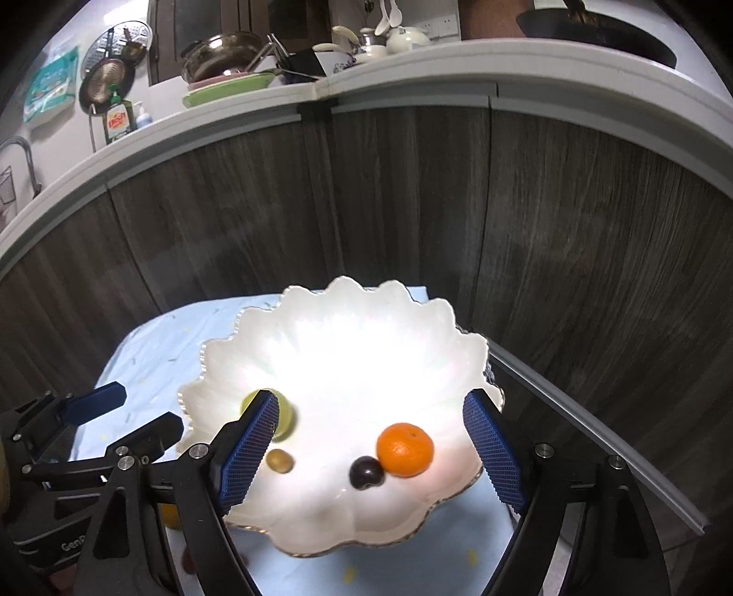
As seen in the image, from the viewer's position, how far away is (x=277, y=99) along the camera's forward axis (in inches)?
15.09

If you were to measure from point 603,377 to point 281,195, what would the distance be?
0.615 metres

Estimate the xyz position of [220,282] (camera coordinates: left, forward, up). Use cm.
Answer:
(31.3, 52.8, 6.8)

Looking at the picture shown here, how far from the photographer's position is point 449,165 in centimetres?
30.5

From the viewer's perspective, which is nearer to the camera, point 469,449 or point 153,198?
point 469,449

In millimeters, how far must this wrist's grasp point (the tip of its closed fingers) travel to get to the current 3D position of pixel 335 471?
138

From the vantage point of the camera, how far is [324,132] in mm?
488

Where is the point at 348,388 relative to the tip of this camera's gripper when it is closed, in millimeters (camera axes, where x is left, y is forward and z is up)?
(24, 161, -41)

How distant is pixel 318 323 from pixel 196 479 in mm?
276

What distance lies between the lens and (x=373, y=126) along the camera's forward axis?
1.230 feet

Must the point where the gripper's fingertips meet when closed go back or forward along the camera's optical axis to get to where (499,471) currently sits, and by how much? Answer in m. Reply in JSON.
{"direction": "back", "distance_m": 0.055}

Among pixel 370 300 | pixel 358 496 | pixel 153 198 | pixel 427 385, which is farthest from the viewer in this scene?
pixel 153 198

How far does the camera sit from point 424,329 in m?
0.291

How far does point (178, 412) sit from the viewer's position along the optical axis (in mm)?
272

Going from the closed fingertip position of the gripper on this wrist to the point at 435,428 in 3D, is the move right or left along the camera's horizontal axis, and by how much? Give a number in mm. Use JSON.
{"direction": "right", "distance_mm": 57}

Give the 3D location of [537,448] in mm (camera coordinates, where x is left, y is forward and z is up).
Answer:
(-53, 71, -42)

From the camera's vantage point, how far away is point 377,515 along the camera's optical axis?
0.565 ft

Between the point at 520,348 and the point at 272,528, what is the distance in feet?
1.143

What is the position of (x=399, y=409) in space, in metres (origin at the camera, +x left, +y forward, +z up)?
(-0.028, 0.264, -0.092)

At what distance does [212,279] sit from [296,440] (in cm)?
41.8

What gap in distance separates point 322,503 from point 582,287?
318mm

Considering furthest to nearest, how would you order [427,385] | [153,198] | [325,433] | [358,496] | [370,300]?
[153,198] > [370,300] > [427,385] > [325,433] > [358,496]

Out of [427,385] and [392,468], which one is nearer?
[392,468]

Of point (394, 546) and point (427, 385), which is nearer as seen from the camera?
point (394, 546)

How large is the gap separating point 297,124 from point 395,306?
42.6cm

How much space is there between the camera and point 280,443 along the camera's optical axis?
0.241m

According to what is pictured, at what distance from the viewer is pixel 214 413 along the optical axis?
0.233m
